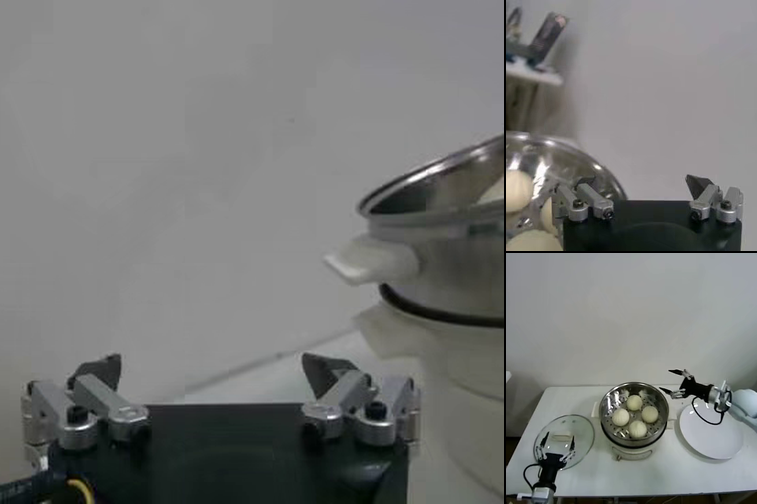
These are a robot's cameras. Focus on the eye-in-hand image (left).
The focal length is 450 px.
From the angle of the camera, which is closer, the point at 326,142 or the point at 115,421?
the point at 115,421

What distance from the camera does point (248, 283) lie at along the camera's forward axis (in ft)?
2.224

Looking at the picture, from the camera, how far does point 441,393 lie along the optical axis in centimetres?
35.2

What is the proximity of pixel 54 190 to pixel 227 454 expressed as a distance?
57.6 centimetres

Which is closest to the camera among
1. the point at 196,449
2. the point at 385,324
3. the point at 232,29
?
the point at 196,449

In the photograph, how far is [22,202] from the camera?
0.620 meters

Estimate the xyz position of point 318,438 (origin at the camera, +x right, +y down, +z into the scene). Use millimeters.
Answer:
(22, 63, 155)

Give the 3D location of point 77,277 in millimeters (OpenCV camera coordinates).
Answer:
(-262, 38, 646)

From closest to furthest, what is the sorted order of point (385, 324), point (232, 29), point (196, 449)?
point (196, 449), point (385, 324), point (232, 29)

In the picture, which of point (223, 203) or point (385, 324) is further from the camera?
point (223, 203)

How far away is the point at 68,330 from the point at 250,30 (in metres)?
0.507

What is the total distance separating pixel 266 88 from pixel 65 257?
1.247 feet

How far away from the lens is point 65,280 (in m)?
0.644

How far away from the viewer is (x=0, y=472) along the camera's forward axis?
673 mm

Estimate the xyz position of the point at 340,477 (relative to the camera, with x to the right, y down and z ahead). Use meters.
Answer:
(0.026, 0.066, 0.136)

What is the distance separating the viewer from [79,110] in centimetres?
61.2

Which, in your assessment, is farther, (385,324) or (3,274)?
(3,274)

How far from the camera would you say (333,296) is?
27.39 inches

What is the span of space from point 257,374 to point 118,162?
14.49 inches

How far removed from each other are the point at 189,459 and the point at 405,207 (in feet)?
1.198

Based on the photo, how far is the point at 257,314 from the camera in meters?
0.686

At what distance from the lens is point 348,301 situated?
0.699 meters

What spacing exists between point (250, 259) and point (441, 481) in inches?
14.78
